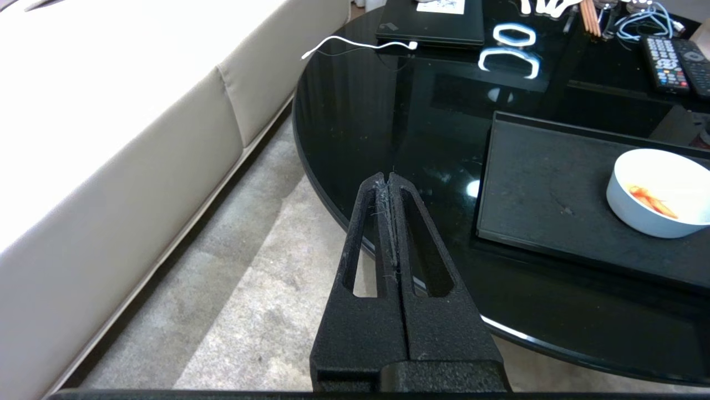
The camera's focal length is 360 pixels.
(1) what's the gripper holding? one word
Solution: Nothing
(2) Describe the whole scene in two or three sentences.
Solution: A black gripper points toward a glossy black table with a curved edge. On the table are a dark tray with a white bowl in it, remote controls, a white cable and other small items. A light-coloured sofa or similar upholstered seat is on the left, over a greyish floor.
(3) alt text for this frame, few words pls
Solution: Robot gripper above a glossy black table
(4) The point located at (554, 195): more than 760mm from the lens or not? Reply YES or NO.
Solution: NO
